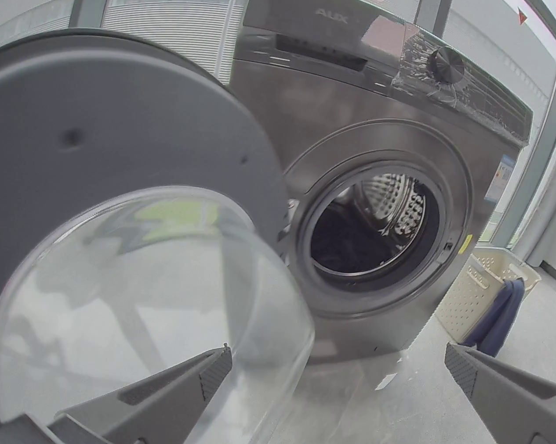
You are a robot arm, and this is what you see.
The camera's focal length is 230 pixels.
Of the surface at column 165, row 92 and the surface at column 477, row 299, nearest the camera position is the surface at column 165, row 92.
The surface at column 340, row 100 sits 0.283 meters from the camera.
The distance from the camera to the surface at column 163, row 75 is 0.105 meters.
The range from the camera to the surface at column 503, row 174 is 0.337 meters.
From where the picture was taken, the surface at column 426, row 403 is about 0.473 meters away.
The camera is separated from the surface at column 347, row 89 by 0.275 meters.
